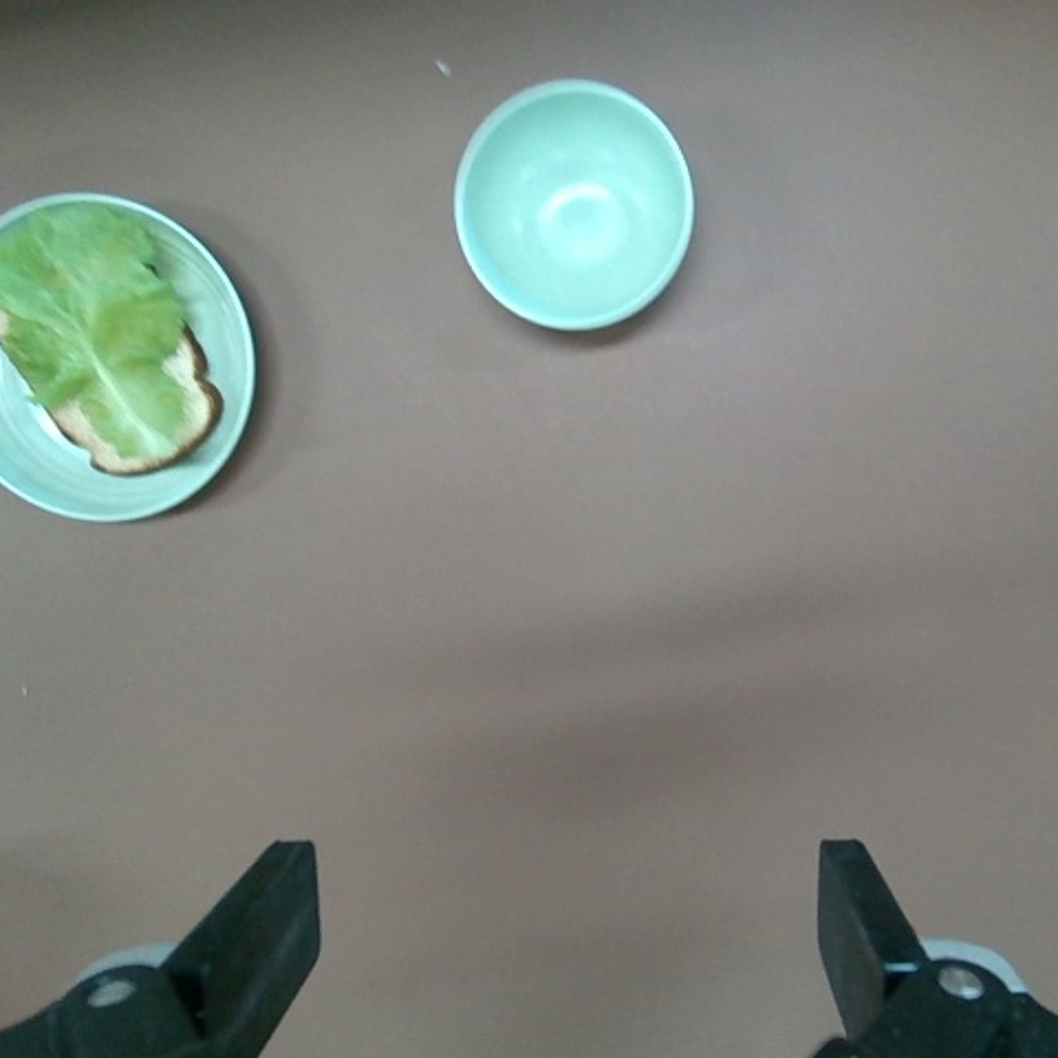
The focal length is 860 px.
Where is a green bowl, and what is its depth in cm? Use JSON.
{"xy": [576, 199], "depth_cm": 52.1}
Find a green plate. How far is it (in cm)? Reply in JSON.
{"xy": [7, 430], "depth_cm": 54.2}
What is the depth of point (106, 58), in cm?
52.8
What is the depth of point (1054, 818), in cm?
56.8
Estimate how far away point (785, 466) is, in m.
0.546
